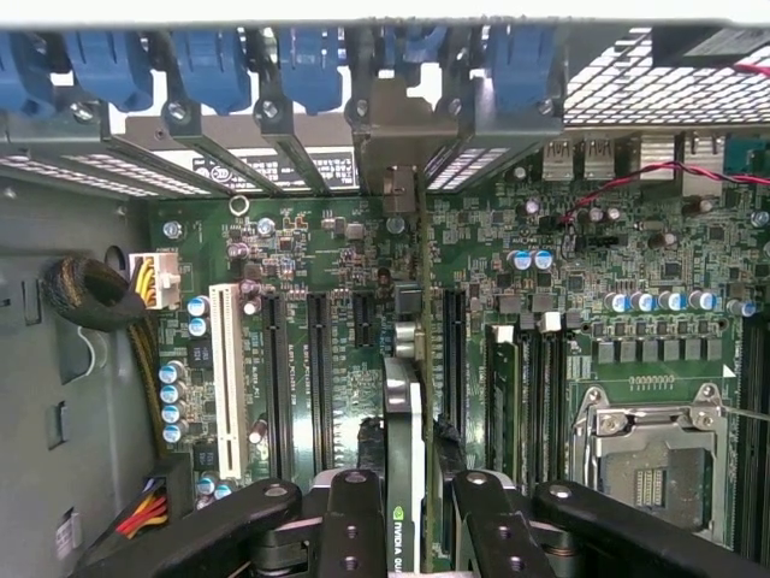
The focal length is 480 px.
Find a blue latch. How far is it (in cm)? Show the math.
Position in the image: (313, 59)
Edge pixels: (282, 72), (337, 67)
Apparent size = √((337 - 282)² + (72 - 67)²) = 55 px
Physical size ≈ 1.1 cm
Distance = focal length × physical size / apparent size = 480 × 1.1 / 55 = 9.6 cm
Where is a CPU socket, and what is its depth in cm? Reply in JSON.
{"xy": [644, 464], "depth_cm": 22.6}
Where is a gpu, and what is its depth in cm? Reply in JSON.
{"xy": [404, 411], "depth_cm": 13.3}
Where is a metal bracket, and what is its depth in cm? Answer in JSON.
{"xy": [397, 151], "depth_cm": 12.5}
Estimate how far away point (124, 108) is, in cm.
9.8
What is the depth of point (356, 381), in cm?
22.0
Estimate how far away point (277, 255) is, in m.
0.215
